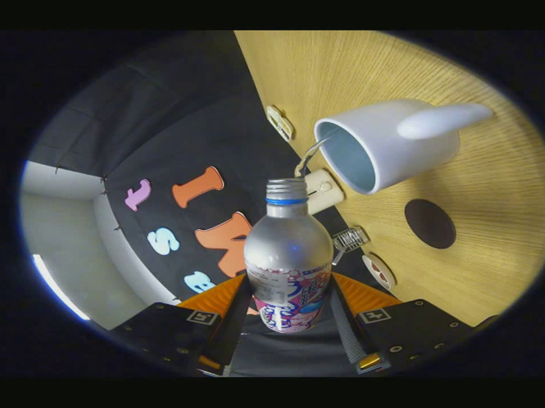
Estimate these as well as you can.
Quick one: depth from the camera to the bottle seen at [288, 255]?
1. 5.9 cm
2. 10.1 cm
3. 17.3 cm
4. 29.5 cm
2
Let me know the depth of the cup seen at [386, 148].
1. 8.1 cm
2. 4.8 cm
1
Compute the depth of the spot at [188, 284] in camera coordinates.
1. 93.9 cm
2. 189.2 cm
1
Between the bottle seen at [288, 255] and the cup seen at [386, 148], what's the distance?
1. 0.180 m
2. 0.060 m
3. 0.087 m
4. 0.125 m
3
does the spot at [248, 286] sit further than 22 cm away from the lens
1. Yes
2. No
2
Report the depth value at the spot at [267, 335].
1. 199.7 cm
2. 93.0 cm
2
